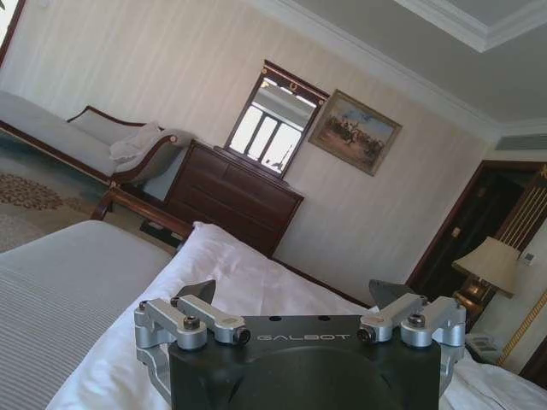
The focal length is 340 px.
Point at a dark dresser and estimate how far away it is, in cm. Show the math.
Pixel: (230, 193)
Opposite edges: (176, 172), (287, 226)
Apparent size = √((287 - 176)² + (226 - 172)²) = 123 px
Actual size ≈ 113.2 cm
Depth = focal length × actual size / apparent size = 340 × 113.2 / 123 = 312.9 cm
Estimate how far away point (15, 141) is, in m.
3.212
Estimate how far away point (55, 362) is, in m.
0.772
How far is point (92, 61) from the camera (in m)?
3.333
